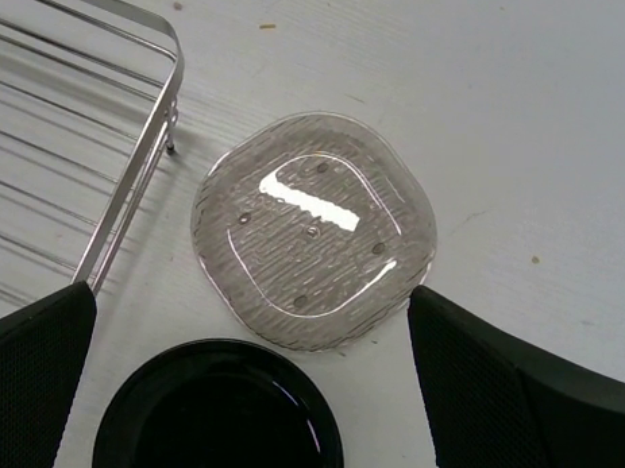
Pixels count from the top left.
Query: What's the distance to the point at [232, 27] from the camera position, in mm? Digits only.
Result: 371
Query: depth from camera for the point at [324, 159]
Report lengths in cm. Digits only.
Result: 36.1
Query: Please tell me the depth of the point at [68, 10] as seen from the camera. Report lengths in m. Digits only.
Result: 0.357
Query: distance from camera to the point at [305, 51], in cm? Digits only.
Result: 37.3
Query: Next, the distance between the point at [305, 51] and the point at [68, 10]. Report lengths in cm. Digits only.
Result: 16.9
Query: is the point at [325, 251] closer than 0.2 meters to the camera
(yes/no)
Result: no
